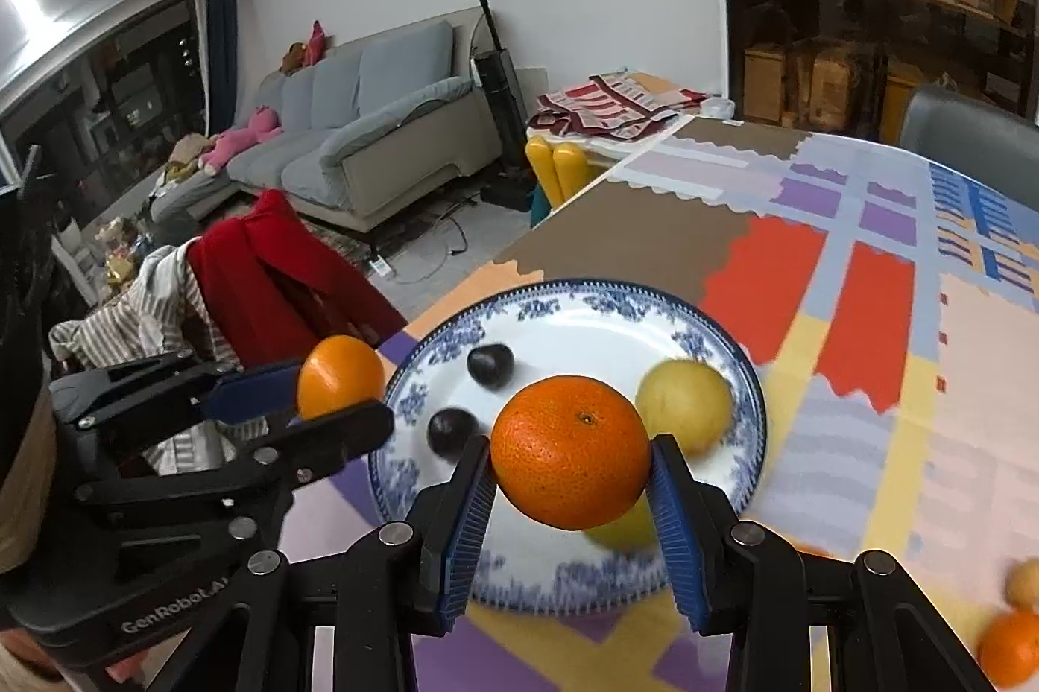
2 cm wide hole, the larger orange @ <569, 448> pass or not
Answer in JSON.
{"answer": false}
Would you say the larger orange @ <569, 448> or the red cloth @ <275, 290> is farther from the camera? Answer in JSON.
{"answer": "red cloth"}
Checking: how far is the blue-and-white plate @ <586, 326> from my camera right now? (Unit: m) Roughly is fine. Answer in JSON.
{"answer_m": 0.30}
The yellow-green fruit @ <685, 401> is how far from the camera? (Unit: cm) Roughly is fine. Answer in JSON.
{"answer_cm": 20}
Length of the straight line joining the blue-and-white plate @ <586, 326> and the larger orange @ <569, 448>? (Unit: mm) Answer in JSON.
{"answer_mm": 201}
